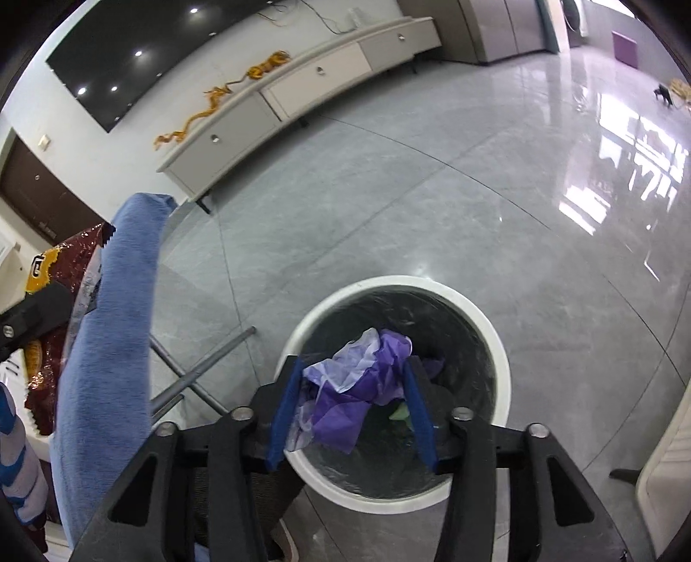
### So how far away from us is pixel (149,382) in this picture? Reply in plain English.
19.5 centimeters.

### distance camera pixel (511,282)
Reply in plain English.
The camera is 48.3 centimeters from pixel (511,282).

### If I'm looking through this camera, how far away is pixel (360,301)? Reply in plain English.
About 30.4 centimeters.

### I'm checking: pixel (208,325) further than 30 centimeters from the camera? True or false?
True.

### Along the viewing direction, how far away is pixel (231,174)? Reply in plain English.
Estimated at 141.4 centimeters.

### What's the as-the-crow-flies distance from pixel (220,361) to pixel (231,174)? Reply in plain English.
Estimated: 122.6 centimeters.

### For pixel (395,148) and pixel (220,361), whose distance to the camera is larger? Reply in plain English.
Pixel (395,148), I'd say.

